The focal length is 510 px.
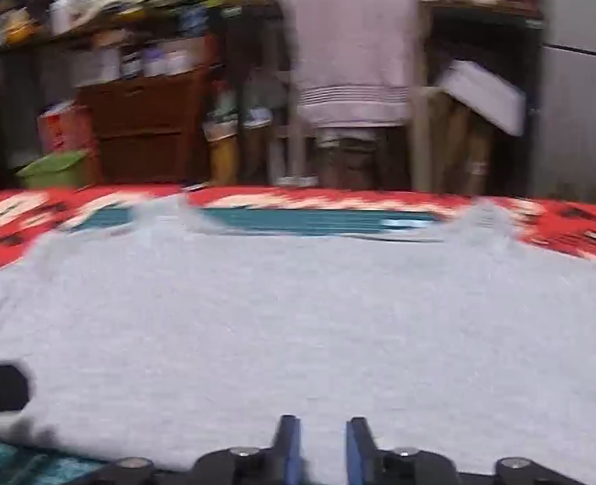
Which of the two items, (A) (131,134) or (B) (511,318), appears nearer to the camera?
(B) (511,318)

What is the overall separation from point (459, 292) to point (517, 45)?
5.032ft

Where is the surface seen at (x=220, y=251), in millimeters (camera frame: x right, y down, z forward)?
(-49, 5, 322)

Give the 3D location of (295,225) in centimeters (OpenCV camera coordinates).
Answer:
(-0.2, -1.3, 39.0)

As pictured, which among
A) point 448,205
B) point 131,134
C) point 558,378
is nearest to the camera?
point 558,378

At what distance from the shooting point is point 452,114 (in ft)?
5.12

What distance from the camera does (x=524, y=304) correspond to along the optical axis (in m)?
0.26

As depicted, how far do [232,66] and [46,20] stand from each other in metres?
0.91

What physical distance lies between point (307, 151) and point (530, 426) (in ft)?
6.07

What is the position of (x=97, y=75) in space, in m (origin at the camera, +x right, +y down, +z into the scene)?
(-0.773, -0.661, 1.786)

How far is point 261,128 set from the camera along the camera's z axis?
5.912 ft

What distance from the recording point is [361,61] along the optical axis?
3.747 feet

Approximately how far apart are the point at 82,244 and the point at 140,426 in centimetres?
19.4

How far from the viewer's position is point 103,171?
6.349ft

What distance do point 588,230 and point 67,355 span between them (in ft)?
1.28

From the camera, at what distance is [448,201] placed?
1.440 ft

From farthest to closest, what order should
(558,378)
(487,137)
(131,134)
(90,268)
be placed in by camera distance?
1. (131,134)
2. (487,137)
3. (90,268)
4. (558,378)

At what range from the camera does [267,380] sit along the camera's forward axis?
0.21 m

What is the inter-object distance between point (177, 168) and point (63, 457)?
67.46 inches

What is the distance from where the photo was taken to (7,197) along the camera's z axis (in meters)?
0.50

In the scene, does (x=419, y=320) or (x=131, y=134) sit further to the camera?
(x=131, y=134)

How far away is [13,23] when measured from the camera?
1762 millimetres
